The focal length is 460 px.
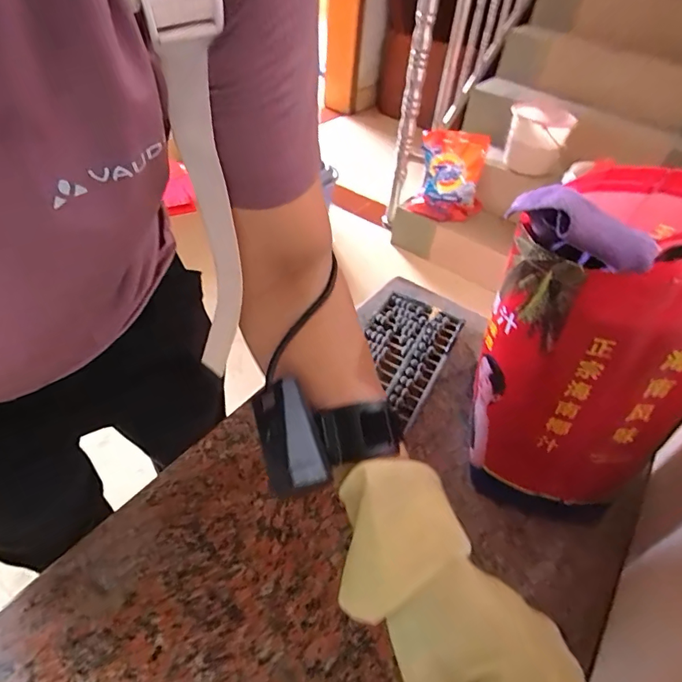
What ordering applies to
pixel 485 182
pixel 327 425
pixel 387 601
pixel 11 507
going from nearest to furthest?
pixel 387 601 → pixel 327 425 → pixel 11 507 → pixel 485 182

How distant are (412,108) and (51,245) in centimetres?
182.9

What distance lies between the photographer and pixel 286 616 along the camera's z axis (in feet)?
1.480

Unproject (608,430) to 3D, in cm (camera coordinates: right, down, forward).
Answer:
(25.3, 8.5, 43.7)

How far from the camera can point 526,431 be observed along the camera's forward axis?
1.542 ft

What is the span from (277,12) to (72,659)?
0.526m

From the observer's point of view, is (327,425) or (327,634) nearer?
(327,425)

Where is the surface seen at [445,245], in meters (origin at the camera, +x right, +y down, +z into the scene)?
(0.425, -0.390, 1.886)

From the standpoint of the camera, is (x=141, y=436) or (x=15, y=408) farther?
(x=141, y=436)

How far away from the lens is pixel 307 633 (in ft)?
1.459

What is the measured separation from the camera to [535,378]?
0.437 m

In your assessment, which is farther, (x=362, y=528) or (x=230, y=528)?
(x=230, y=528)

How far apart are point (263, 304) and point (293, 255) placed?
0.039 m

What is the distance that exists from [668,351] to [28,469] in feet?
2.432

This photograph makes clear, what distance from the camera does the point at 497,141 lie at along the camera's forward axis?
6.541 ft

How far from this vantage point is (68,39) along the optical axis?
6.59 inches

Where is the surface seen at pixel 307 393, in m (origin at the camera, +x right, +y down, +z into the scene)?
(-0.022, 0.033, 0.296)

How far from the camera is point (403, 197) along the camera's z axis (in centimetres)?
197.5

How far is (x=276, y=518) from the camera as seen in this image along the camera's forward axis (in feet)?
1.674

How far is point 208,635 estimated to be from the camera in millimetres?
437

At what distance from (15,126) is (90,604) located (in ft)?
1.463

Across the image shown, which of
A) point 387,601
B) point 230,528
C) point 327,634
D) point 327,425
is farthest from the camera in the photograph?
point 230,528

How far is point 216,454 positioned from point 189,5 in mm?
478
